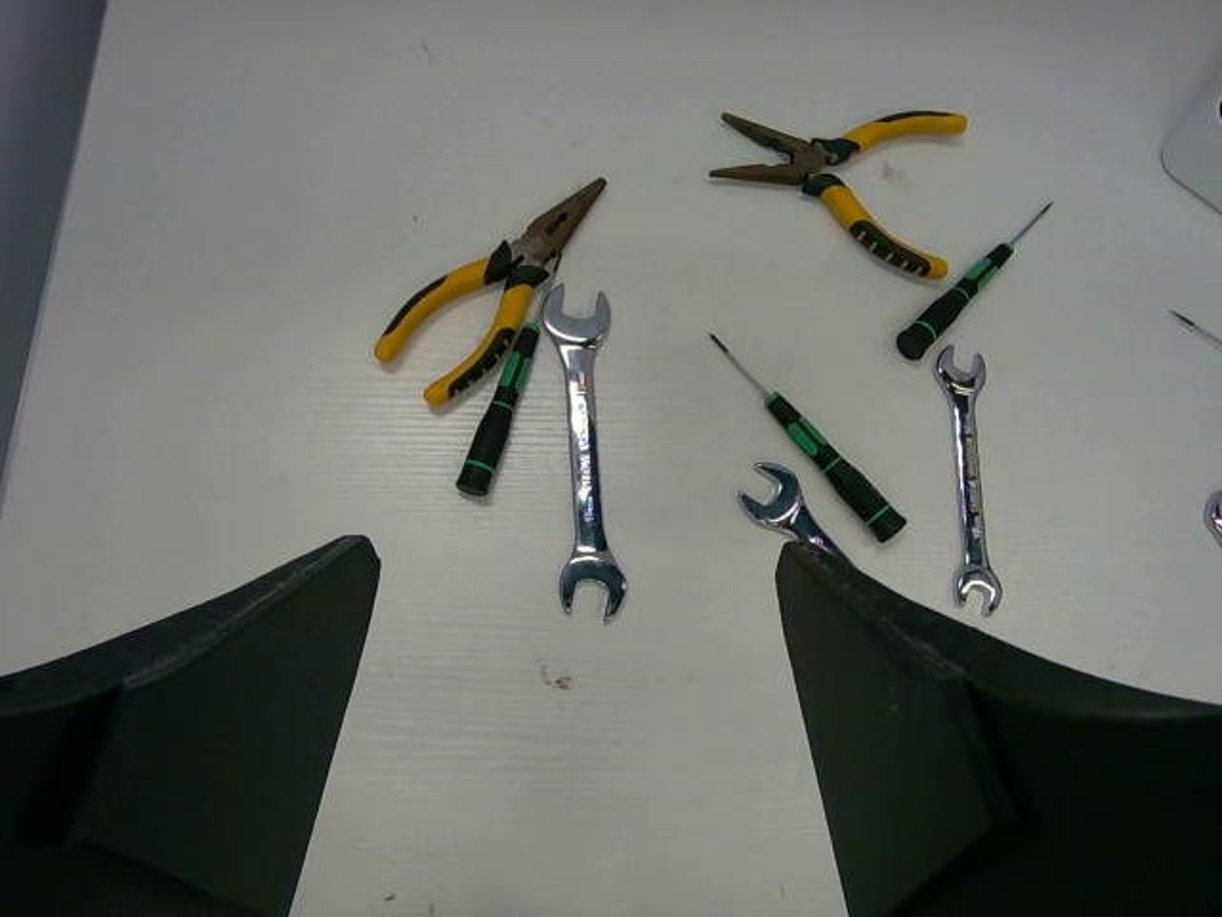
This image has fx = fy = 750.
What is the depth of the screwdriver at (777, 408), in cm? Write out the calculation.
Physical span ≈ 14.5 cm
Endpoints: (708, 335), (895, 534)
Span in pixels = √((895 − 708)² + (534 − 335)²) = 273 px
Depth = focal length × physical span ÷ span in pixels = 750 × 14.5 ÷ 273 = 39.8 cm
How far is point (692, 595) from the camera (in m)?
0.381
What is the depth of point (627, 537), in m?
0.386
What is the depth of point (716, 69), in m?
0.457
